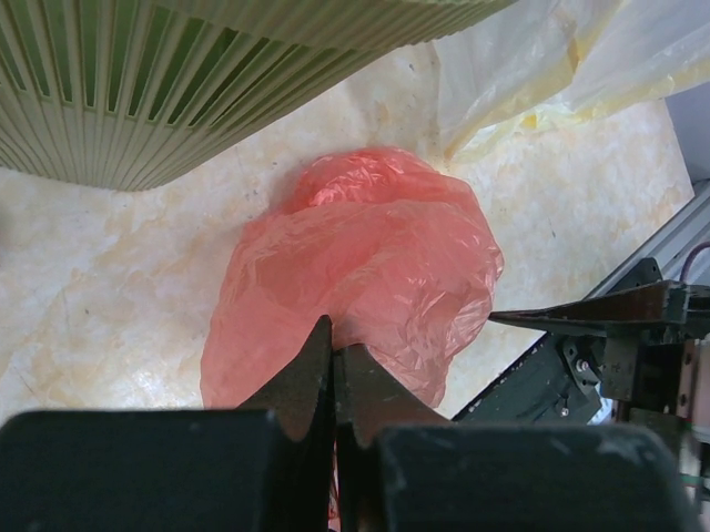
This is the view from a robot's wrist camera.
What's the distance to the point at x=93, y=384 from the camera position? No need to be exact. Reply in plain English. Seen from the camera, the point at x=93, y=384 lies at a depth of 30 centimetres.
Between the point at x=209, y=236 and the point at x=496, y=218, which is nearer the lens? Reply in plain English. In the comparison between the point at x=496, y=218 and the point at x=209, y=236, the closer to the camera is the point at x=209, y=236.
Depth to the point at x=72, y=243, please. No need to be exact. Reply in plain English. From the lens, the point at x=72, y=243 is about 30 centimetres away.
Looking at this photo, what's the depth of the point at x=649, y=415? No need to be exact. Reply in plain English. From where the picture was taken, the point at x=649, y=415 is about 25 centimetres away.
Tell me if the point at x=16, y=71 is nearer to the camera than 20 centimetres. Yes
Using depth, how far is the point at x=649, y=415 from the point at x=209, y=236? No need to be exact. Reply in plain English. The real-world distance between the point at x=649, y=415 and the point at x=209, y=236 is approximately 29 centimetres.
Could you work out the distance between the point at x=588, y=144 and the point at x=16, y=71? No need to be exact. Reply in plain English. The straight-line distance between the point at x=588, y=144 and the point at x=16, y=71 is 58 centimetres.
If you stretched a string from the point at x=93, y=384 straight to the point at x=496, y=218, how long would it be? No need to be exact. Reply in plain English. Measured point to point, the point at x=93, y=384 and the point at x=496, y=218 are 38 centimetres apart.
